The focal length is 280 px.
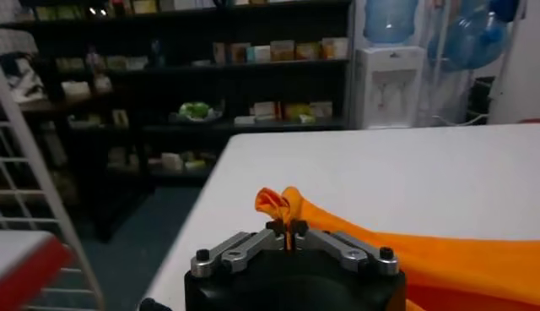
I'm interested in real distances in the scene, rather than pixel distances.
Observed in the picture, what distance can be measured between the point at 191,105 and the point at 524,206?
5.639 feet

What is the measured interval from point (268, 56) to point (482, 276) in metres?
1.708

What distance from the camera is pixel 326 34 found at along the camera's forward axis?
1787 mm

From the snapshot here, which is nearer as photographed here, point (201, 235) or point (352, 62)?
point (201, 235)

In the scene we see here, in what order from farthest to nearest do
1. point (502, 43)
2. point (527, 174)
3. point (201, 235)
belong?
1. point (502, 43)
2. point (527, 174)
3. point (201, 235)

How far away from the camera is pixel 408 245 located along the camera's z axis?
0.277m

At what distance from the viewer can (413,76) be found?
1491mm

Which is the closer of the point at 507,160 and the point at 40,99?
the point at 507,160

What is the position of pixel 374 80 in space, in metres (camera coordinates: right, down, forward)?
(0.556, -0.422, 1.511)

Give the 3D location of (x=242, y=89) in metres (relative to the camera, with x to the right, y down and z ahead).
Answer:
(-0.210, -0.480, 1.939)

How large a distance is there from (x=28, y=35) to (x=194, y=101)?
1.235 m

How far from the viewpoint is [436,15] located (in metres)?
1.509

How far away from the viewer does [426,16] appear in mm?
1635

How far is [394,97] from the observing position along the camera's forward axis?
1557 mm

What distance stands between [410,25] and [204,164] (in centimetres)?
155.2

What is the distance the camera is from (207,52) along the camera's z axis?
1888mm

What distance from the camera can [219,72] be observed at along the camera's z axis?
1905 mm

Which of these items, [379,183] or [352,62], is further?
[352,62]

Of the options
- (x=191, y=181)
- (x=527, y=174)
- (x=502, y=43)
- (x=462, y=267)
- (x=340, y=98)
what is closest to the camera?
(x=462, y=267)

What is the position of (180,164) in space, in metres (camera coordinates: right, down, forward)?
(-0.662, 0.045, 2.002)

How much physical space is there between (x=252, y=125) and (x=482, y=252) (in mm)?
1571

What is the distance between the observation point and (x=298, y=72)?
1.867 metres

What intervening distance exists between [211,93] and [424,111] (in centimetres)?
147.4
